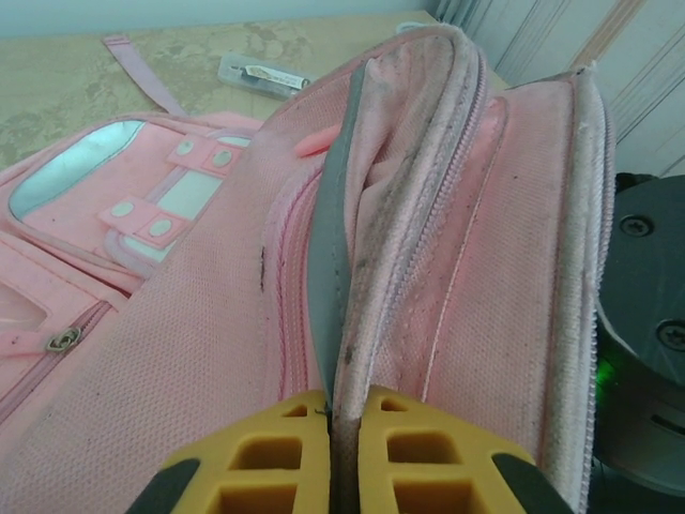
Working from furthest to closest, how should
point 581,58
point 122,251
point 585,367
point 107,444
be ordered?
point 581,58 → point 122,251 → point 107,444 → point 585,367

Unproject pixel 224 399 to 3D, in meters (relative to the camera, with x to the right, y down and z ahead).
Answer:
(-0.040, 0.051, 0.147)

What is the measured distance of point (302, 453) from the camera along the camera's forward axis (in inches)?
2.62

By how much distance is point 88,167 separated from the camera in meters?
0.282

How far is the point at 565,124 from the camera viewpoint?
110 mm

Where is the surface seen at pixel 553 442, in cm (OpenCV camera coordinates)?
(3.9, 3.4, 7.5)

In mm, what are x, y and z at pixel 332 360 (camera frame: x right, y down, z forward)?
(-1, 23, 90)

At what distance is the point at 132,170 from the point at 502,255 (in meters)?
0.260

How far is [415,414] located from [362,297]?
0.024 metres

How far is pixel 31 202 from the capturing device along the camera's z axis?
0.263 meters

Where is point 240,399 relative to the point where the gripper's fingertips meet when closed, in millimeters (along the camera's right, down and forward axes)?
(-35, 17, 53)

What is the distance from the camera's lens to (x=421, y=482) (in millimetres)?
59

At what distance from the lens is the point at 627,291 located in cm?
8.8

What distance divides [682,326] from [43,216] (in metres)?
0.309

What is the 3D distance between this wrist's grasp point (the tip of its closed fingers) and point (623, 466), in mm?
66

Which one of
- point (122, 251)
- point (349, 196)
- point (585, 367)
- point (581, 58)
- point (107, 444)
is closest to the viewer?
point (585, 367)

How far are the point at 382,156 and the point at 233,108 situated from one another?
0.368 m

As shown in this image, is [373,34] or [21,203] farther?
[373,34]

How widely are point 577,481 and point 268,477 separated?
0.054 meters

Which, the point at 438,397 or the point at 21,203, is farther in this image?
the point at 21,203

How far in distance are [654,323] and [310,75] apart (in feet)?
1.673

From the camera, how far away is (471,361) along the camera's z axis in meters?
0.091

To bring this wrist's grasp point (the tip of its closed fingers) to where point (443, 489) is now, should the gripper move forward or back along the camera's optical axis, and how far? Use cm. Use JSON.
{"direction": "back", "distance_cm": 3.5}

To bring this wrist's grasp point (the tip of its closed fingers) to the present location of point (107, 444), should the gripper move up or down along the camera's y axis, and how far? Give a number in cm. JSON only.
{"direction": "down", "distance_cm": 2.9}

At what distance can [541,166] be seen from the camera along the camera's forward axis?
0.351 ft

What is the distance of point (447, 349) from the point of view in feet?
0.310

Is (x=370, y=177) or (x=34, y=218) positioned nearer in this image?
(x=370, y=177)
